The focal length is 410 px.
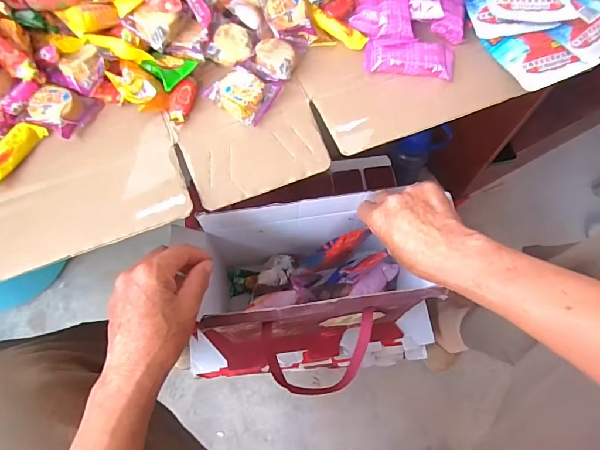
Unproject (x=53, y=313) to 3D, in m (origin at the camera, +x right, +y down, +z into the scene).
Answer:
(-0.476, 0.171, 0.793)

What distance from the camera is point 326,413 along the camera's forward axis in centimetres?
73.3

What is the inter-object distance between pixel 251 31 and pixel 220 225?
22.5cm

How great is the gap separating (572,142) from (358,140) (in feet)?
2.825

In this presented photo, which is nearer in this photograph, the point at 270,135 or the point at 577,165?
the point at 270,135

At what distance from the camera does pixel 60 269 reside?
80.2 centimetres

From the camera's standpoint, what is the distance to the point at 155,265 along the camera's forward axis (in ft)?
1.109

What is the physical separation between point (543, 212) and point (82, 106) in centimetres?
93.9

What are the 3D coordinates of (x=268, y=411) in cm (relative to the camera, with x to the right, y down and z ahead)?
(-5.6, 33.1, 73.4)

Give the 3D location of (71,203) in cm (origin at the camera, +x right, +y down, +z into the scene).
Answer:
(-20.7, -2.0, 37.2)

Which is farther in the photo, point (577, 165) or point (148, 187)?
point (577, 165)

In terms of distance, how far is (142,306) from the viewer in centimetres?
32.3

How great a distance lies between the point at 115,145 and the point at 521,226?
86.3 cm

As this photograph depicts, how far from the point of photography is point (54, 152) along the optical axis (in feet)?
1.253

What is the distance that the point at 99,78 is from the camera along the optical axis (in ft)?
1.253

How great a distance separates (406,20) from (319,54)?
9.5 centimetres

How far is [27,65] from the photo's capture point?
36.6cm

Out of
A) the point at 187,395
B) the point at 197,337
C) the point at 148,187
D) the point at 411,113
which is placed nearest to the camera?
the point at 148,187

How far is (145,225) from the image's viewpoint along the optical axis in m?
0.370

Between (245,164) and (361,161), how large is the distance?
16.15 inches

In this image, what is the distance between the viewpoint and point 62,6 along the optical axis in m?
0.387

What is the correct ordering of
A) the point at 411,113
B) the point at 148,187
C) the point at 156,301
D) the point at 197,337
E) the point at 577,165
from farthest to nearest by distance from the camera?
the point at 577,165, the point at 197,337, the point at 411,113, the point at 148,187, the point at 156,301

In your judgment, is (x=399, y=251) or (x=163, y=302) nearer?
(x=163, y=302)
